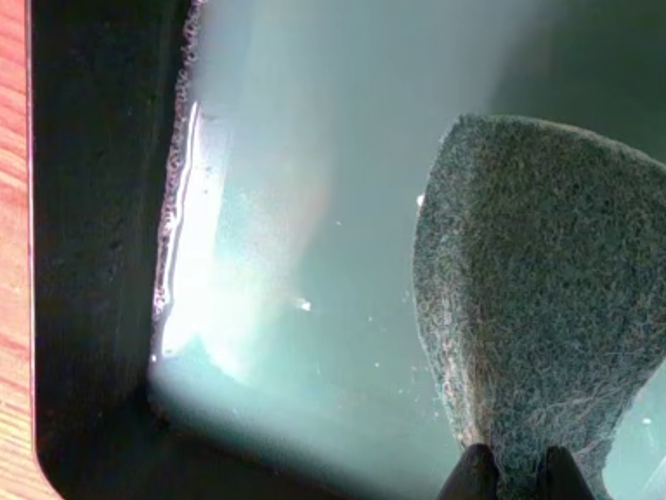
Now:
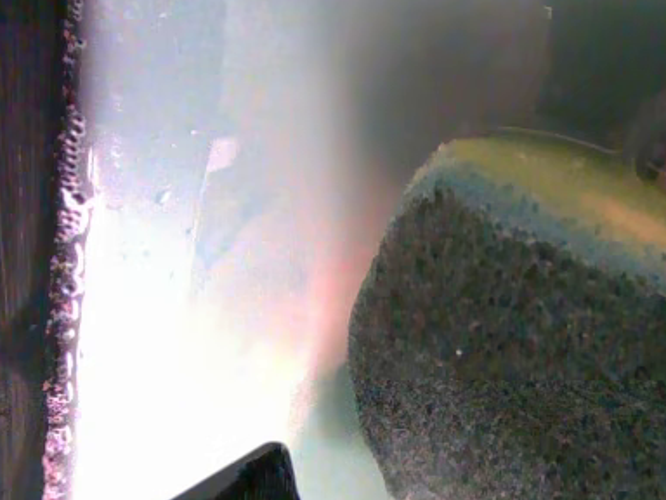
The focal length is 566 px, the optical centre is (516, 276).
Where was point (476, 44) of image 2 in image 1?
out of view
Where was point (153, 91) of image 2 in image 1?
out of view
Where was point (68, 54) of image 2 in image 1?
out of view
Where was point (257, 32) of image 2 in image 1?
out of view
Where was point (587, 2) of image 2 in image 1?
out of view
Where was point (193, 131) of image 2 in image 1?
out of view
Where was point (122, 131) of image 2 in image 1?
out of view
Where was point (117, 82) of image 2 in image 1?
out of view
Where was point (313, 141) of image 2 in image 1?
out of view
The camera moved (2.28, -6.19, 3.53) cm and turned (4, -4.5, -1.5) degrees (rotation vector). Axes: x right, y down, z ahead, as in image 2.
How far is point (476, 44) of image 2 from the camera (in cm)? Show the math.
Match in image 1: out of view, so can't triangulate
Depth: about 7.7 cm
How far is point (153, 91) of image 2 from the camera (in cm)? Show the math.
Match in image 1: out of view, so can't triangulate
Depth: about 8.9 cm
